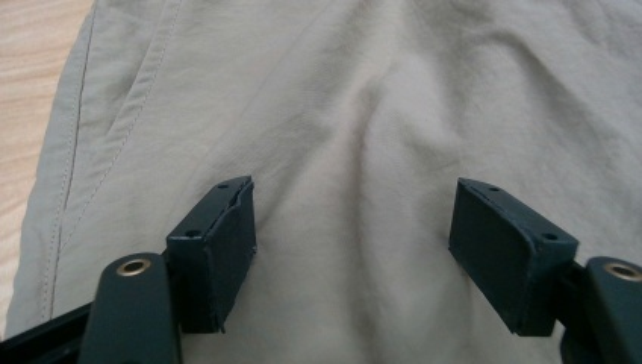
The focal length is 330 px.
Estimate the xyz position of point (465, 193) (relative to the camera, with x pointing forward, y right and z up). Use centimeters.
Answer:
(9.1, 4.0, -0.3)

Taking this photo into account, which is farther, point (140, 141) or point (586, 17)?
point (586, 17)

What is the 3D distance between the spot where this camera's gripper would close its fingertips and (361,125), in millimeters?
36

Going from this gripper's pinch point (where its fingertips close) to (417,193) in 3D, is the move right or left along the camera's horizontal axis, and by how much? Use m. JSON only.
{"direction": "right", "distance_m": 0.024}

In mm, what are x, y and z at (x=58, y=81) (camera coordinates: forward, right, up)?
(145, -117, 45)

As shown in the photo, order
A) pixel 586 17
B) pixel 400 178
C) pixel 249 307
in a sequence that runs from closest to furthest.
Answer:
pixel 249 307 < pixel 400 178 < pixel 586 17

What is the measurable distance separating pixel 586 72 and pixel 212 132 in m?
0.173

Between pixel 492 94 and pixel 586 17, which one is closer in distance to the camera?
pixel 492 94

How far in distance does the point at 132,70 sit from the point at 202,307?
11.9 cm

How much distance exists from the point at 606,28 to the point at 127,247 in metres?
0.237

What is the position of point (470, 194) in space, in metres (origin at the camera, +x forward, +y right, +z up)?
(0.089, 0.040, -0.003)

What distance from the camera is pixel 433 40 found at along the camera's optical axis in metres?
0.166

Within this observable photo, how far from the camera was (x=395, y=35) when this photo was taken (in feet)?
0.544

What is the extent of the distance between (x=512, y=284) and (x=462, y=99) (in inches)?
3.78

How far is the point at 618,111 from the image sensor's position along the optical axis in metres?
0.146

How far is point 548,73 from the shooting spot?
14.9cm

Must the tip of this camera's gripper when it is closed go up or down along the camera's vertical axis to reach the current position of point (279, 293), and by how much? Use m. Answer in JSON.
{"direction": "down", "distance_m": 0.025}

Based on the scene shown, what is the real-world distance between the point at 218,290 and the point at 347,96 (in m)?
0.099

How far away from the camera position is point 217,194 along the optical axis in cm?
8.6

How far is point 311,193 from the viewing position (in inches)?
4.54

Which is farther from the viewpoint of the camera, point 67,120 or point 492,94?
point 492,94

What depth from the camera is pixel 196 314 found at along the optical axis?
6.9 cm

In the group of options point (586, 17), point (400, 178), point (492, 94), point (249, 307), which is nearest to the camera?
point (249, 307)

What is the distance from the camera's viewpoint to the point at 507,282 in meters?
0.073

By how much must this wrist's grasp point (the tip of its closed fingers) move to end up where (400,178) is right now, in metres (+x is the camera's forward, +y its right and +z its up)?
(0.003, 0.018, 0.009)

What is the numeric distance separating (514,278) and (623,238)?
0.212 feet

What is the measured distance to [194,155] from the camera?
0.396 feet
